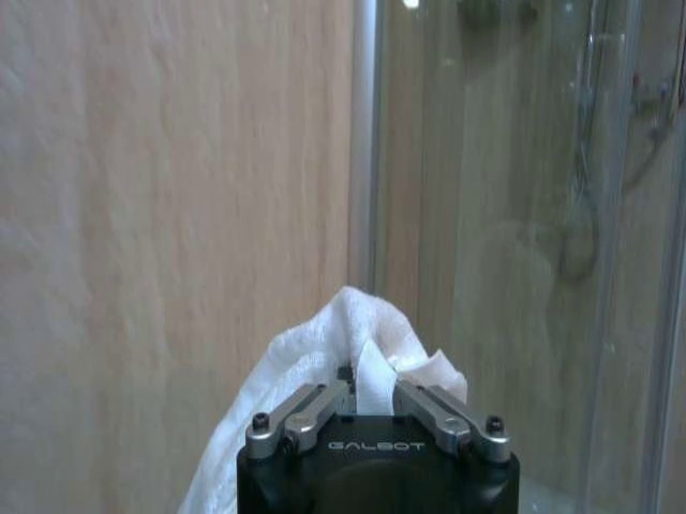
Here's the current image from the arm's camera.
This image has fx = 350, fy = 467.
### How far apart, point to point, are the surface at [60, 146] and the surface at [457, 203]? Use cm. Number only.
47.9

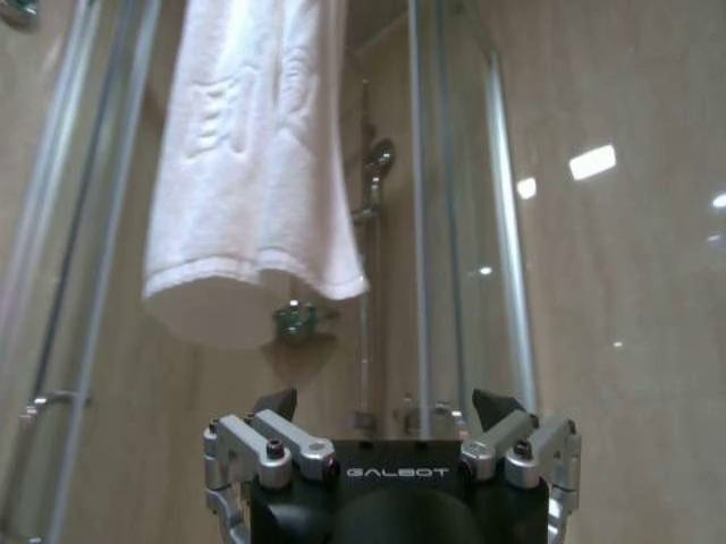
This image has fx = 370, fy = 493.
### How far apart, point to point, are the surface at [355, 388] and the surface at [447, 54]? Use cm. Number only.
81.3

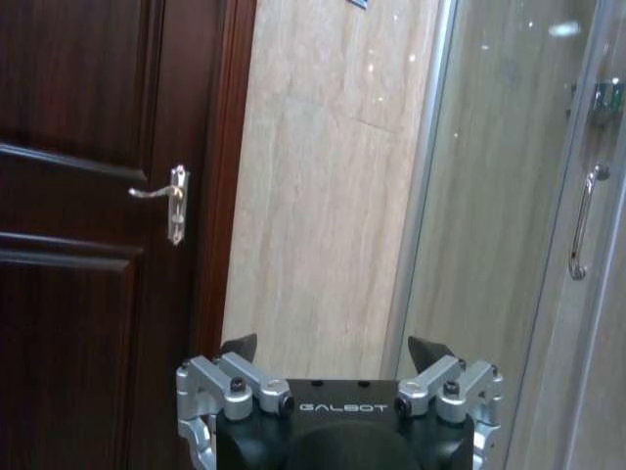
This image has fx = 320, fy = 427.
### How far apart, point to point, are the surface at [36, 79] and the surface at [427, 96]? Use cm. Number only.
90.9

